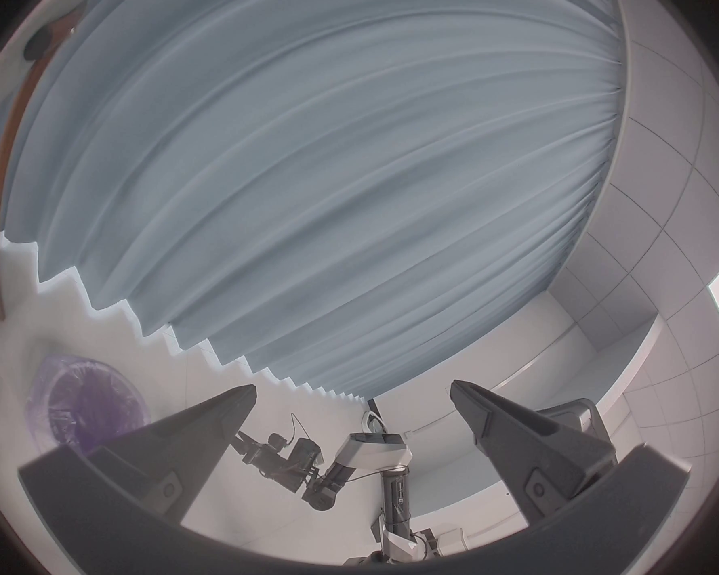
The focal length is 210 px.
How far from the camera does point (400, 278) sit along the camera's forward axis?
2.855ft

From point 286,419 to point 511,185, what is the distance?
5.011 feet

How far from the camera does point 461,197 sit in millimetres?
669

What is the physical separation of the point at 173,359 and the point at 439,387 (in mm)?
2367

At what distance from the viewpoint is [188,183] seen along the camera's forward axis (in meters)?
0.28

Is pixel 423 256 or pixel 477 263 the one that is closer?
pixel 423 256

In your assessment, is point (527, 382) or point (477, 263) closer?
point (477, 263)

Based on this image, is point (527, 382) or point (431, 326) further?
point (527, 382)

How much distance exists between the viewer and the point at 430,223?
68.4cm

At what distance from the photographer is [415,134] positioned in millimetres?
411

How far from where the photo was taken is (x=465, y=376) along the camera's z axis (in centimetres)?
206.9

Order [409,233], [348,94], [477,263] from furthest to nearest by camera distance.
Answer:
[477,263], [409,233], [348,94]

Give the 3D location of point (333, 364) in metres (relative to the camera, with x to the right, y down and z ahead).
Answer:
(-0.157, 0.468, 1.227)

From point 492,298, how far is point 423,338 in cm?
61.6

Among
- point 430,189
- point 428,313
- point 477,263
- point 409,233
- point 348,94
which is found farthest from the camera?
point 428,313

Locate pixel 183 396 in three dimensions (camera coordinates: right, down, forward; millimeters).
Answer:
(-646, 411, 569)

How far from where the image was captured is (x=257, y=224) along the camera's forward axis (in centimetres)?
43.3

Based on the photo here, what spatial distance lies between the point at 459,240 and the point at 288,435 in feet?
4.15

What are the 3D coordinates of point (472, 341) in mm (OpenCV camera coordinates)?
(1249, 601, 2117)

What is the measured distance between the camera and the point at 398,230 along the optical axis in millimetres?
689

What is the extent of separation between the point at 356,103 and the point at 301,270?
0.44 meters

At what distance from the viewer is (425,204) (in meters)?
0.55

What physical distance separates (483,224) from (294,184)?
678mm
